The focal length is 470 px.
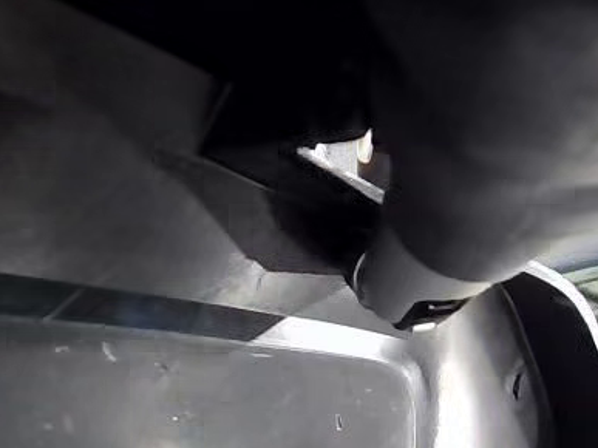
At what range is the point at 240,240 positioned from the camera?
0.119m

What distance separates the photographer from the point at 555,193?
69mm

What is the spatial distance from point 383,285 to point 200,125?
0.172ft

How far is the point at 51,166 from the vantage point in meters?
0.105

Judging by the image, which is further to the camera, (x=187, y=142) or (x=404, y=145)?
(x=187, y=142)

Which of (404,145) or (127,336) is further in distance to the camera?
(127,336)

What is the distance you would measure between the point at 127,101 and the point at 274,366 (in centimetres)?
7.6

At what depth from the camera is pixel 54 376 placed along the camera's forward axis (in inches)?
4.46

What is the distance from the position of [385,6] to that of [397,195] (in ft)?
0.110

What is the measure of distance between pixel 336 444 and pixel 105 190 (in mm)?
94

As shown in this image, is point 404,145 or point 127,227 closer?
point 404,145

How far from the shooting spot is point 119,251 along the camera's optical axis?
4.53 inches

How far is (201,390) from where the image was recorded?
0.408 feet

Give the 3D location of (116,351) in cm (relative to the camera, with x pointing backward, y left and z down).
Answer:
(-11.9, 4.4, 3.1)

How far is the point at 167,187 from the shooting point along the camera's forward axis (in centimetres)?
11.0

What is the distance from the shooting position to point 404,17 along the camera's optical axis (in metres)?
0.062

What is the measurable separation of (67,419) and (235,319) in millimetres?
43

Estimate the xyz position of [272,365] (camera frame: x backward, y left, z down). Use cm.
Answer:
(-13.1, 0.7, 4.0)

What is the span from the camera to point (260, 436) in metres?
0.128

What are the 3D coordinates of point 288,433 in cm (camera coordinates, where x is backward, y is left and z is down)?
(-13.1, 0.3, 6.0)

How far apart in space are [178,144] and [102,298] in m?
0.042
